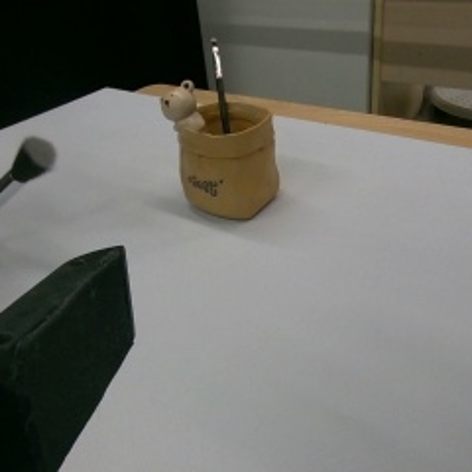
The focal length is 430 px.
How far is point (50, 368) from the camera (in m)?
0.061
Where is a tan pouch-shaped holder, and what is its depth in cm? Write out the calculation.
Pixel: (227, 164)
Edges: (179, 163), (273, 158)
Span in the image = √((273 - 179)² + (163 - 158)²) = 94 px
Physical span ≈ 7.7 cm
Depth = focal length × physical span / span in the image = 430 × 7.7 / 94 = 35.2 cm
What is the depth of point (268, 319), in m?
0.265
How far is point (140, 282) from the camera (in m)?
0.303
